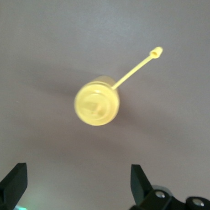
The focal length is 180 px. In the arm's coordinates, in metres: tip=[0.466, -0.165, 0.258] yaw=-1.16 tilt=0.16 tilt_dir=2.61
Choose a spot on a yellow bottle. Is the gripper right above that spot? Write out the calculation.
Yellow bottle: at (96, 104)
Going straight down, the gripper lands at: (100, 105)
Error right in the picture ≈ 0.007 m (measured parallel to the ground, though from here the point appears left of the landing spot)
Error up in the picture ≈ 0.041 m
Picture right, in the arm's axes = (cos(yaw), sin(yaw)) = (cos(-1.16), sin(-1.16)) = (0.399, -0.917)
Picture up, in the arm's axes = (-sin(yaw), cos(yaw)) = (0.917, 0.399)
Move = error right * picture right + error up * picture up = 0.007 * (0.399, -0.917) + 0.041 * (0.917, 0.399) = (0.040, 0.010) m
Target = tip + move = (0.466, -0.165) + (0.040, 0.010) = (0.506, -0.155) m
Distance to move = sqrt(0.040^2 + 0.010^2) = 0.041 m
Lined up (within 0.02 m)? 0.041 >= 0.02, so no
